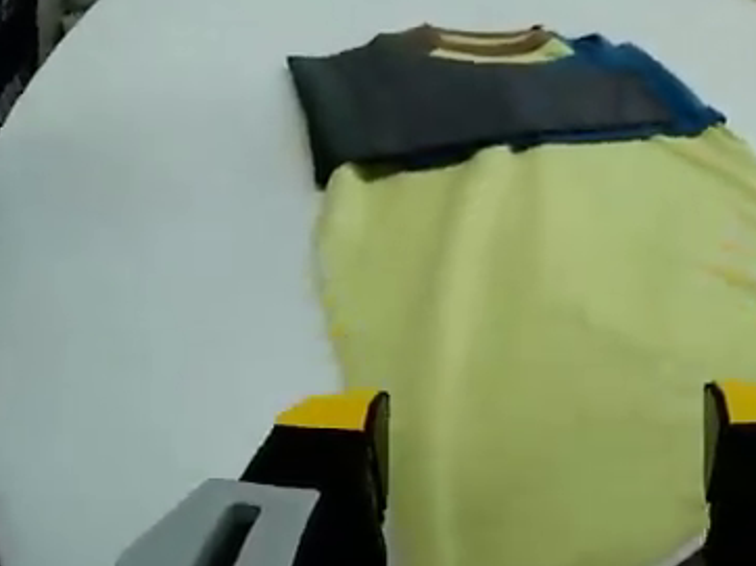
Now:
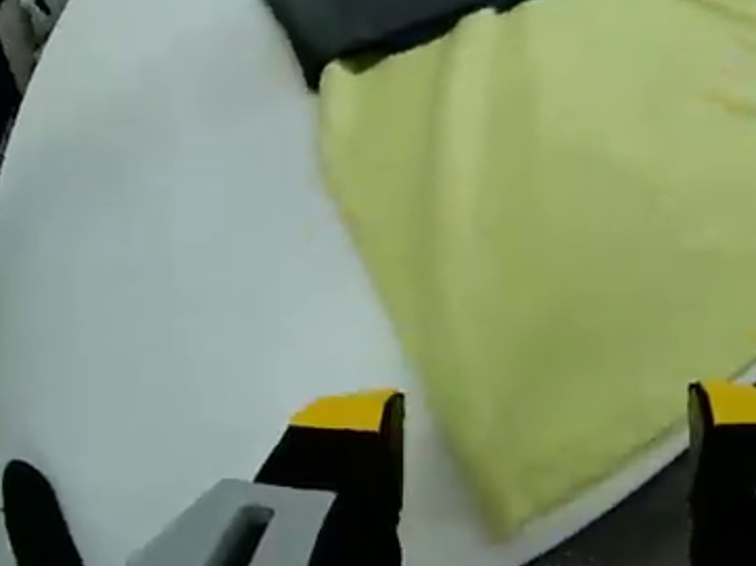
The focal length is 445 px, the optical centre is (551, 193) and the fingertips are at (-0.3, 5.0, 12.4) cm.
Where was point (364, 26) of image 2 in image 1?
[387, 138]
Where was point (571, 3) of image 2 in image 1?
[586, 153]
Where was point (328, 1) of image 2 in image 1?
[355, 99]
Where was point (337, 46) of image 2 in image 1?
[356, 152]
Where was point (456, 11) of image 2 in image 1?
[477, 142]
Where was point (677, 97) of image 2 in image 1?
[672, 265]
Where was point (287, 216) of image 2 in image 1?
[272, 308]
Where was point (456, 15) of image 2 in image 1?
[476, 146]
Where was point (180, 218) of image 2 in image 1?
[162, 271]
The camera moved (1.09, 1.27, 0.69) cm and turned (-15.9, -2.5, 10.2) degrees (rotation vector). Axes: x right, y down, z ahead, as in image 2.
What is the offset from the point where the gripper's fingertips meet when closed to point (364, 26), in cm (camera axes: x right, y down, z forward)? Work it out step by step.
Match in image 1: (387, 138)
Lens distortion: too large to triangulate
Estimated depth ≈ 23.0 cm
Right of the camera ≈ -10.9 cm
Down from the camera ≈ -9.8 cm
Offset = (right, down, depth) - fingertips = (-10.9, -9.8, 23.0) - (-0.3, 5.0, 12.4) = (-10.6, -14.8, 10.6) cm
Between the fingers? no
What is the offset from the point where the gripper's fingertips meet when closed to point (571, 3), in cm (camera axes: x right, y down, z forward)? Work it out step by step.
Match in image 1: (586, 153)
Lens distortion: too large to triangulate
Estimated depth ≈ 27.9 cm
Right of the camera ≈ 1.3 cm
Down from the camera ≈ -12.8 cm
Offset = (right, down, depth) - fingertips = (1.3, -12.8, 27.9) - (-0.3, 5.0, 12.4) = (1.6, -17.8, 15.5) cm
Between the fingers? no
